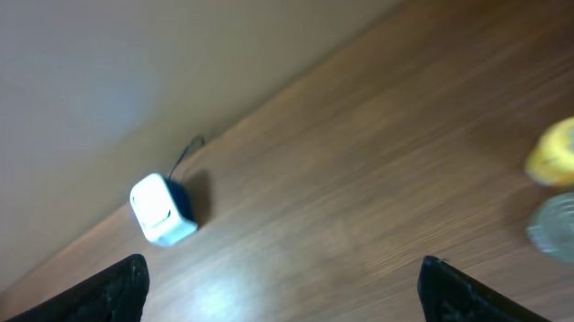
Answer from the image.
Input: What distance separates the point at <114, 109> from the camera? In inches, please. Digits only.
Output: 20.1
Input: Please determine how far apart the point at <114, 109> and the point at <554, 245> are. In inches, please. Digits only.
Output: 25.7
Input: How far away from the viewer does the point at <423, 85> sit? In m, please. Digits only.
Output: 0.480
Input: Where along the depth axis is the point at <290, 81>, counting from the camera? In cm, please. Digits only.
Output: 60.8
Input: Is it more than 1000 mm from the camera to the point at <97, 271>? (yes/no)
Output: no
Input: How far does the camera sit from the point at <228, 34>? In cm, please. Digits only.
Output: 47.8
